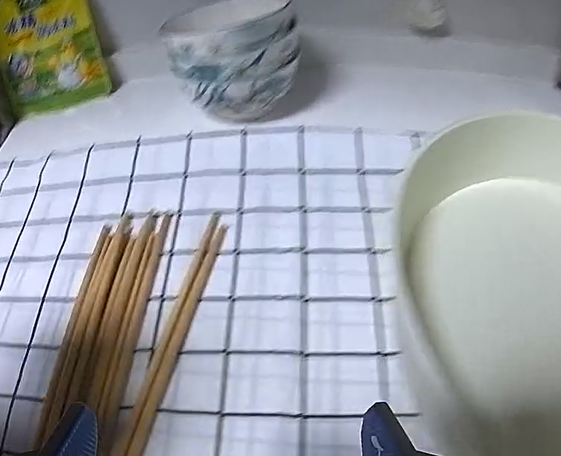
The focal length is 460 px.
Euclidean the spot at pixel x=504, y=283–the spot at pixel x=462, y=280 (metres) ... 0.030
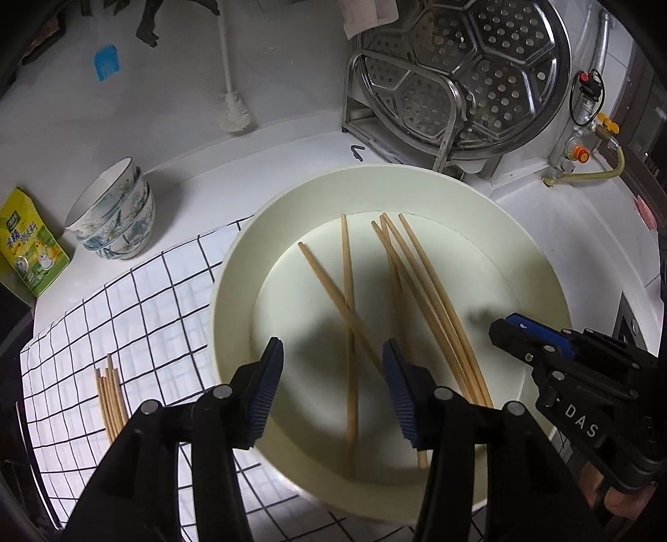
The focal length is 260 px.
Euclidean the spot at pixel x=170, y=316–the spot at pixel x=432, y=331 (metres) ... 0.256
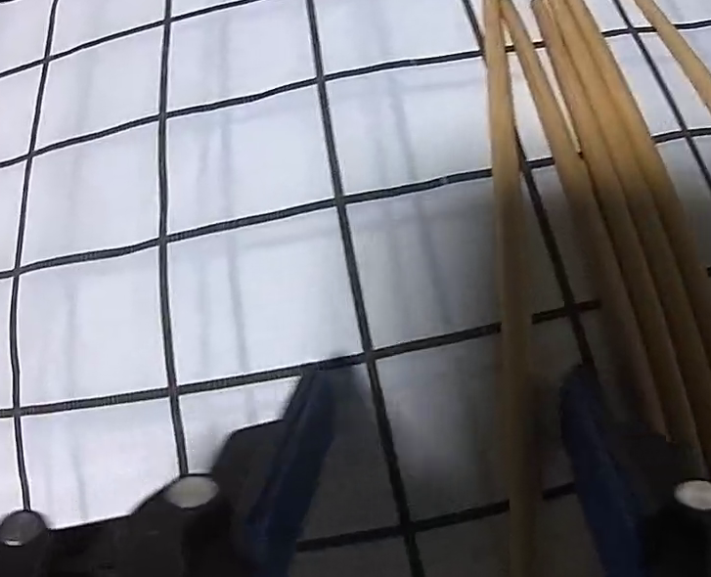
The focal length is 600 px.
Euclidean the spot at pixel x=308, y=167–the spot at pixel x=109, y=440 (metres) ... 0.086
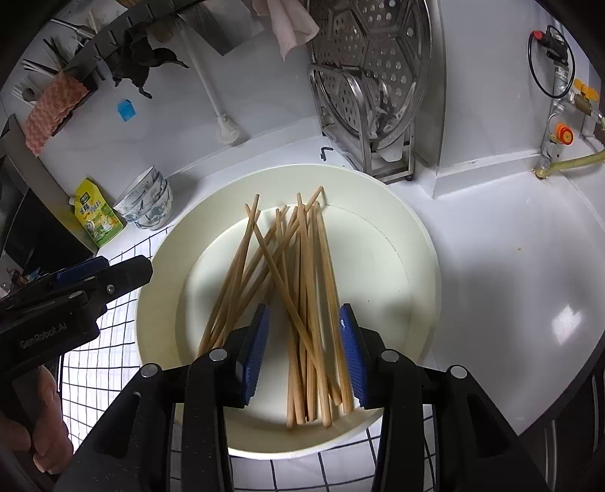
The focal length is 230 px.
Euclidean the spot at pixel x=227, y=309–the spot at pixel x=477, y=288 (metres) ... 0.278
